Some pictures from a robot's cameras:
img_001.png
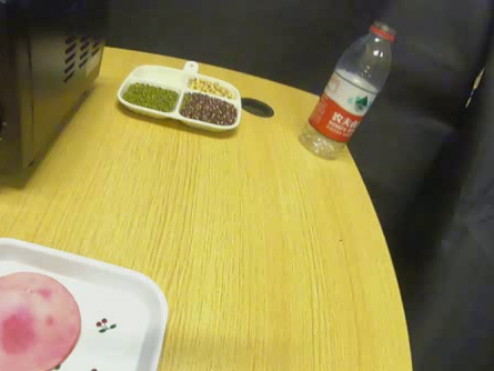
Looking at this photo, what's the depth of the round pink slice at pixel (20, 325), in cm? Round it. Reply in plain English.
Depth: 17 cm.

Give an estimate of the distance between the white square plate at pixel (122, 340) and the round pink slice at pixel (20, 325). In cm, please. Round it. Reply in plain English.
I get 7 cm.

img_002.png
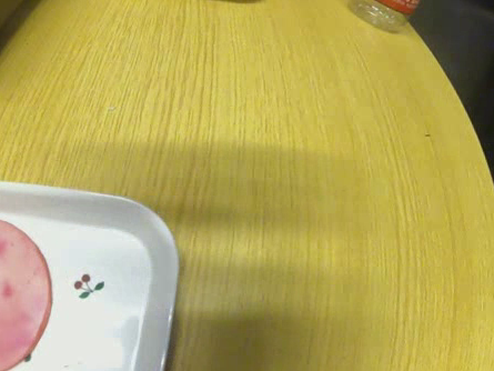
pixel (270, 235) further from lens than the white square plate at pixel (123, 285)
Yes

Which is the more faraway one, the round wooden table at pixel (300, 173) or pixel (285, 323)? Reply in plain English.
My answer is the round wooden table at pixel (300, 173).

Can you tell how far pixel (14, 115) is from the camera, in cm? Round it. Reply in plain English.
Roughly 18 cm.

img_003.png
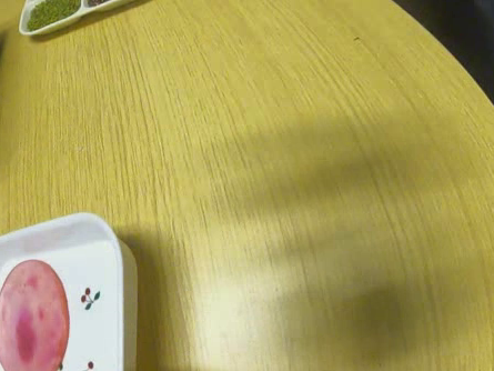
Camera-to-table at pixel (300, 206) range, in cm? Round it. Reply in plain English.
It's roughly 19 cm from the lens.

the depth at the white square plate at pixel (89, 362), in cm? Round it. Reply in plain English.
The camera is 14 cm from the white square plate at pixel (89, 362).

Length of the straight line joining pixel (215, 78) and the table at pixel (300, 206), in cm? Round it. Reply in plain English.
Approximately 12 cm.

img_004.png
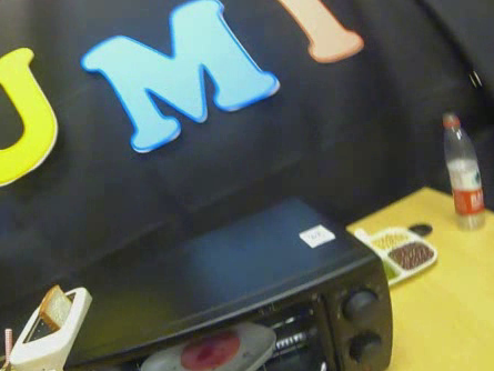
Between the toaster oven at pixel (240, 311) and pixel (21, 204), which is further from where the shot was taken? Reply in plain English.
That's pixel (21, 204).

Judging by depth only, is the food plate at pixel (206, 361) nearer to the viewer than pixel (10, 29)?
Yes

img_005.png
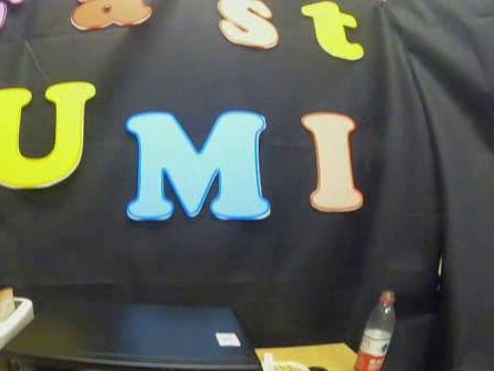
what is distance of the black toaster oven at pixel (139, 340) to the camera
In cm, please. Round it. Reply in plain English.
40 cm, roughly.

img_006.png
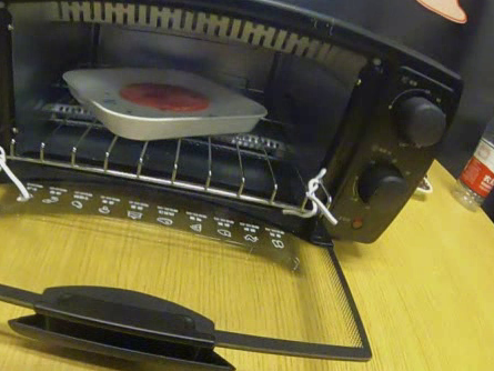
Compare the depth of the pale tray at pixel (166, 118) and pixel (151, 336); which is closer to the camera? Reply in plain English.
Pixel (151, 336) is in front.

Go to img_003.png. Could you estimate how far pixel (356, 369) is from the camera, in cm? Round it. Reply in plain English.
Around 14 cm.

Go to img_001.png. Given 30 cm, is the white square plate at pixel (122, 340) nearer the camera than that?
Yes

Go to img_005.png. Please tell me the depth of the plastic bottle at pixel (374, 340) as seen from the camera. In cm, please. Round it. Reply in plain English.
62 cm.

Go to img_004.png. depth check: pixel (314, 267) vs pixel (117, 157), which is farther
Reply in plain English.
Pixel (117, 157), by depth.

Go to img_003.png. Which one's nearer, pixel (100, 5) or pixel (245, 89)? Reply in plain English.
It looks like pixel (245, 89) is nearer.

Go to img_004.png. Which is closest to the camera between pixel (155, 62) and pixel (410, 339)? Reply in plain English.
It looks like pixel (410, 339) is nearer.

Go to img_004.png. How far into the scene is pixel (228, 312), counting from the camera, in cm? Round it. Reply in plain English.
Its depth is about 31 cm.

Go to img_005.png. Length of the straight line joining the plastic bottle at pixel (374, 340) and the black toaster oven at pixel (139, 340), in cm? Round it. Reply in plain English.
Somewhere around 48 cm.

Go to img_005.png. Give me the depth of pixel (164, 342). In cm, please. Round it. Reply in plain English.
40 cm from the camera.

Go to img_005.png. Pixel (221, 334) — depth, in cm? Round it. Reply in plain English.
I'd say 45 cm.

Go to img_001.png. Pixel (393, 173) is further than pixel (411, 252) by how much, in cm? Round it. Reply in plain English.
Estimated 11 cm.

